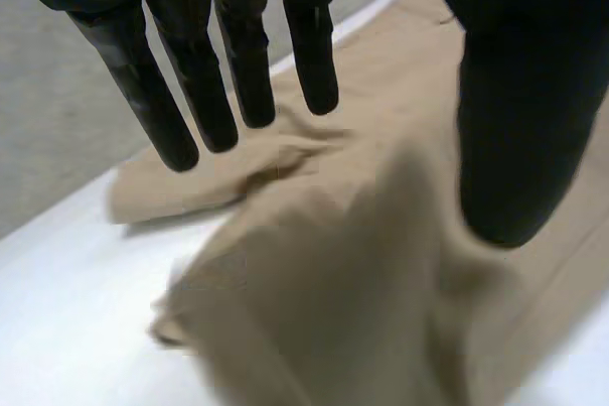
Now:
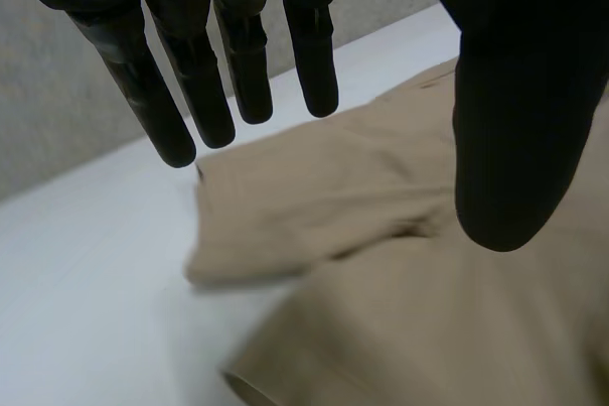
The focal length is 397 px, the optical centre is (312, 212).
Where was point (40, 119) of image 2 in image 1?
[25, 146]
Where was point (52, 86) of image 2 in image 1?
[32, 109]
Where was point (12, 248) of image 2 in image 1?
[8, 286]
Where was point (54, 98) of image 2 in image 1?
[36, 122]
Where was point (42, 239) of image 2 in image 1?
[39, 272]
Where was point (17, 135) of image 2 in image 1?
[3, 166]
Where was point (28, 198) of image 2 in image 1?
[23, 232]
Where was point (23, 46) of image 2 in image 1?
out of view
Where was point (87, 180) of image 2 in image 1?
[82, 204]
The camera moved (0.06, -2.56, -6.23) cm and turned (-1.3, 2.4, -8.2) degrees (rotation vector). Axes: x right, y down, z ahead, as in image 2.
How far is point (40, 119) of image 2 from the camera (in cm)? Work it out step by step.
Same point in image 1: (25, 146)
Lens distortion: small
Without the rotation = (25, 146) rotated by (1.3, -2.4, 8.2) degrees = (11, 91)
Parallax in x = 11 - 40 = -29 px
Pixels from centre = 11 - 312 = -301 px
Depth = (focal length * move right - pixels from centre * move ahead) / parallax = (397 * 0.06 - (-301) * (-6.23)) / (-29) = (23.82 - 1875.23) / (-29) = -1851.41 / (-29) = 63.8 cm
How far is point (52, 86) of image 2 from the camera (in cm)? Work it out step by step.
Same point in image 1: (32, 109)
Lens distortion: small
Without the rotation = (32, 109) rotated by (1.3, -2.4, 8.2) degrees = (23, 54)
Parallax in y = 54 - 86 = -32 px
Pixels from centre = 54 - 212 = -158 px
Depth = (focal length * move down - pixels from centre * move ahead) / parallax = (397 * (-2.56) - (-158) * (-6.23)) / (-32) = (-1016.32 - 984.34) / (-32) = -2000.66 / (-32) = 62.5 cm
